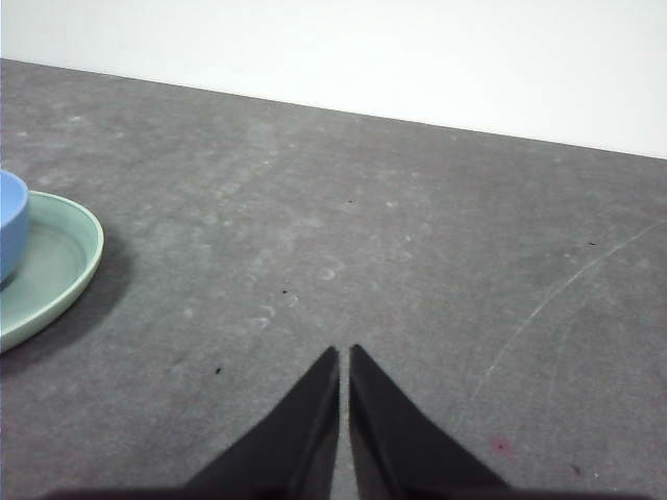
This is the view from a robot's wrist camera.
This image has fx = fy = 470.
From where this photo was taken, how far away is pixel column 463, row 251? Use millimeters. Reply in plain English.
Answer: Pixel column 463, row 251 lies at roughly 403 millimeters from the camera.
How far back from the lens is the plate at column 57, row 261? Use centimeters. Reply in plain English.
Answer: Looking through the camera, the plate at column 57, row 261 is about 33.7 centimeters away.
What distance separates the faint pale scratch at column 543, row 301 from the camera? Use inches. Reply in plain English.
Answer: The distance from the camera to the faint pale scratch at column 543, row 301 is 13.9 inches.
